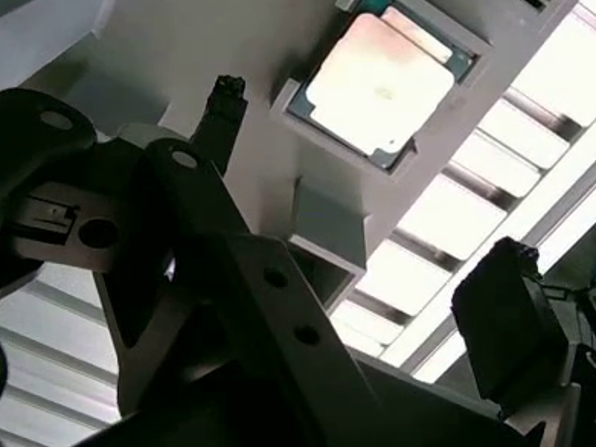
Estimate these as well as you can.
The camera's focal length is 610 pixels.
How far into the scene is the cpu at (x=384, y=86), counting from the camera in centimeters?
That's 21.7 cm.

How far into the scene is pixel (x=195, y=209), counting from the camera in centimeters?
That's 9.7 cm.

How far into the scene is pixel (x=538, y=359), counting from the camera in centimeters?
That's 12.2 cm.

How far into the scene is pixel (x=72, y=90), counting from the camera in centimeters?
That's 22.5 cm.

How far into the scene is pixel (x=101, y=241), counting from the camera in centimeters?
That's 10.4 cm.

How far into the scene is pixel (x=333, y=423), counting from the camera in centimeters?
That's 6.7 cm.

